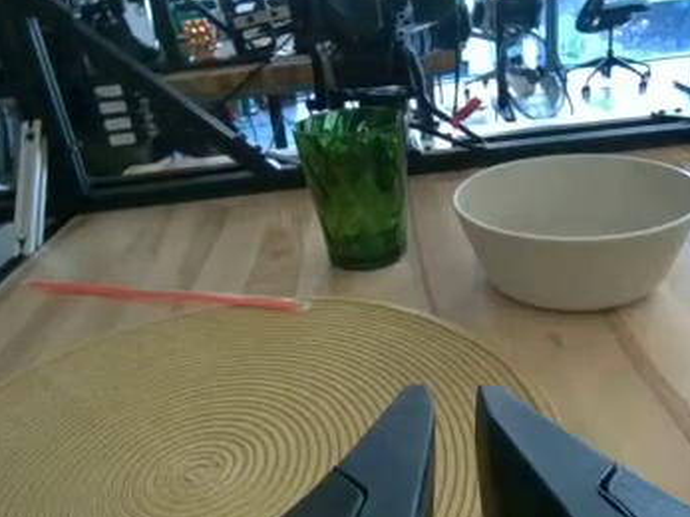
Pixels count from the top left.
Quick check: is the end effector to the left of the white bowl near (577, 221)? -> yes
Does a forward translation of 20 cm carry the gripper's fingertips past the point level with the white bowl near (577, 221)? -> no
